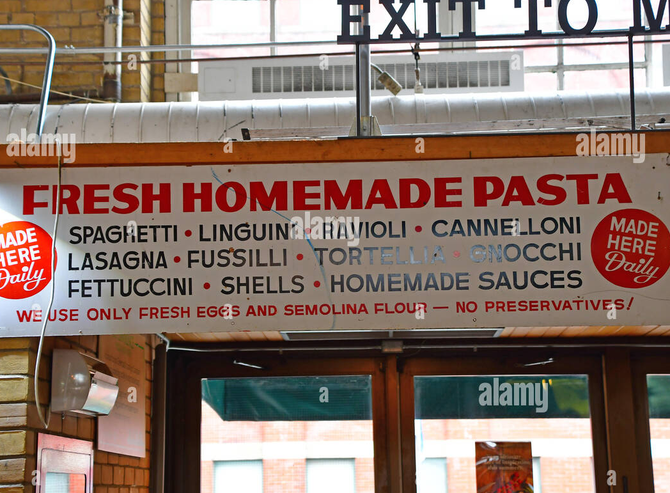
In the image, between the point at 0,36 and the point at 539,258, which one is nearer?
the point at 539,258

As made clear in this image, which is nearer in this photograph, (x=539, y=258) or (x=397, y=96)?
(x=539, y=258)

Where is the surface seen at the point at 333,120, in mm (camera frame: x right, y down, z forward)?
(-10, -783, 5375)

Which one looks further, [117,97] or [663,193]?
[117,97]

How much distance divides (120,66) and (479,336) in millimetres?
3115

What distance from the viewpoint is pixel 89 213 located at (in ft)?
11.6

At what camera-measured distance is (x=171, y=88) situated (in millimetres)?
6390

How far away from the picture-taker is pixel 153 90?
6.46 meters

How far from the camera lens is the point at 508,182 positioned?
355cm

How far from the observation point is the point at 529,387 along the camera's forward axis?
594cm

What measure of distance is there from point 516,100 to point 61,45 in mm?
3166

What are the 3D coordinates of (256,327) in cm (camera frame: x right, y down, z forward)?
(-31, 32, 341)

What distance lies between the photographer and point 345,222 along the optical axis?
353 centimetres

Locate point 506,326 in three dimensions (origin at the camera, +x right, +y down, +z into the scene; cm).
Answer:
(68, 32, 341)

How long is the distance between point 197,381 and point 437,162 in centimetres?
305

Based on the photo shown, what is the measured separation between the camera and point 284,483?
5790 mm

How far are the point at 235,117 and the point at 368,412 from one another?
218 cm

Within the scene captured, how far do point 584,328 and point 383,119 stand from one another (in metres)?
1.91

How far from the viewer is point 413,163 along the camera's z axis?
358 centimetres

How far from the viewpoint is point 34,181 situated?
3552 millimetres

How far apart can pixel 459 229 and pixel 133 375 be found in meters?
2.39
